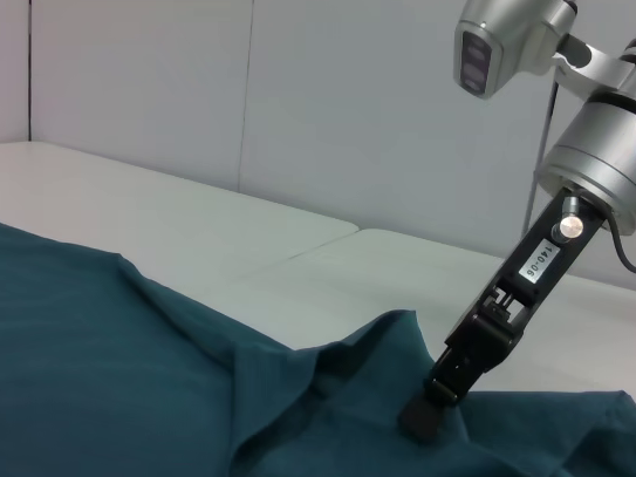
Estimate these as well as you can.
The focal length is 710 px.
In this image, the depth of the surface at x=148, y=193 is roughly 0.890 m.
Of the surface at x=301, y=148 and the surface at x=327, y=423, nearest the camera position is the surface at x=327, y=423.
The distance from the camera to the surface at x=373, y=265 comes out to 0.726 m.
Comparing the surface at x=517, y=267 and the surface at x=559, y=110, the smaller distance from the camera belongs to the surface at x=517, y=267.
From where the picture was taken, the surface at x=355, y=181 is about 0.888 m away.
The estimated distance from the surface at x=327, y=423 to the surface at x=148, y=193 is 0.554 m.
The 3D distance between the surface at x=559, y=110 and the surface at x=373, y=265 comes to 0.259 m.
